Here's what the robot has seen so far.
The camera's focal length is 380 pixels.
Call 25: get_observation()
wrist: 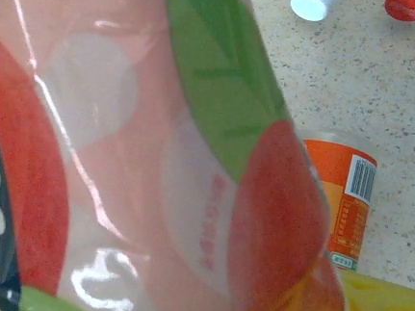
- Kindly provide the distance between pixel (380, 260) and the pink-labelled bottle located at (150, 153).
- 9.8 in
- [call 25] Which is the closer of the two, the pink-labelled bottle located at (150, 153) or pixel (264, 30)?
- the pink-labelled bottle located at (150, 153)
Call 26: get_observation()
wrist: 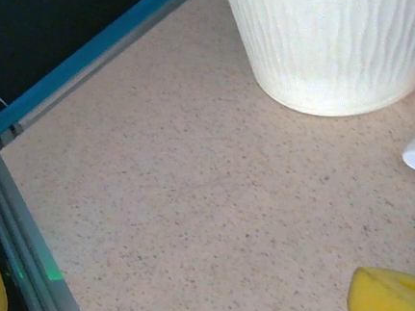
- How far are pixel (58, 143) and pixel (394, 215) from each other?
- 17.5 in
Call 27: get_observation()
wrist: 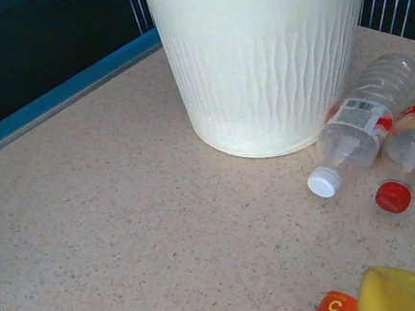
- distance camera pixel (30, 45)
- 26.4 in
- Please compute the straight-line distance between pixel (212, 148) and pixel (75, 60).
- 15.5 in
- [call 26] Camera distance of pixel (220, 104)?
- 20.0 in
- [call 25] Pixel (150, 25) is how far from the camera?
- 1.8 in
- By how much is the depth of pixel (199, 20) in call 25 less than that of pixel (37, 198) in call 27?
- 18.6 in
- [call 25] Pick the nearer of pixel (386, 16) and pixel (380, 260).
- pixel (380, 260)
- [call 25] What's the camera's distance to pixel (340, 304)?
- 2.6 in
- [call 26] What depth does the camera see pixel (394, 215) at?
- 15.0 in
